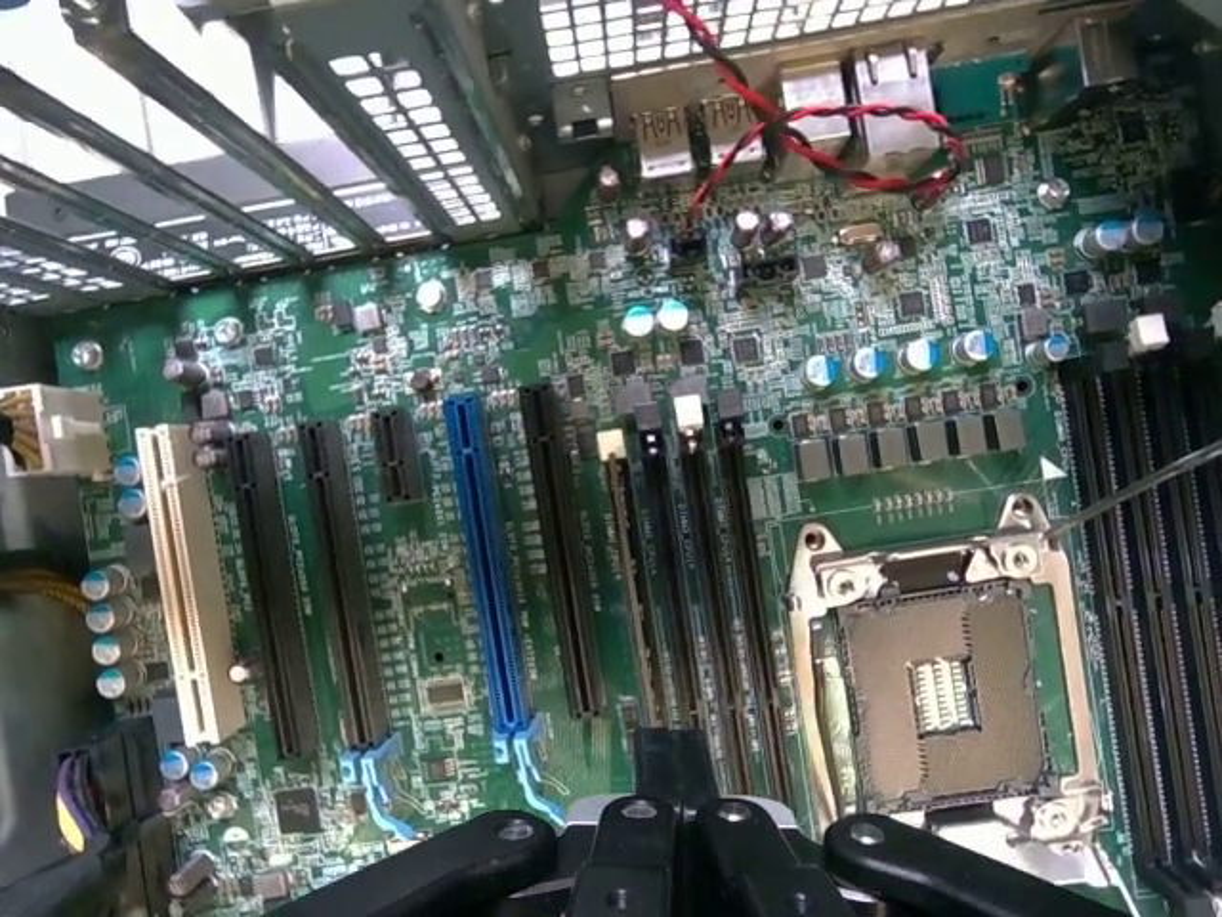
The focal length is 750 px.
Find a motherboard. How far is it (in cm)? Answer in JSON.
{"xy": [524, 501], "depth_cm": 20.9}
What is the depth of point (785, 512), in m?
0.21
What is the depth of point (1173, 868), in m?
0.20
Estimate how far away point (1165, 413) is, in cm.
19.6
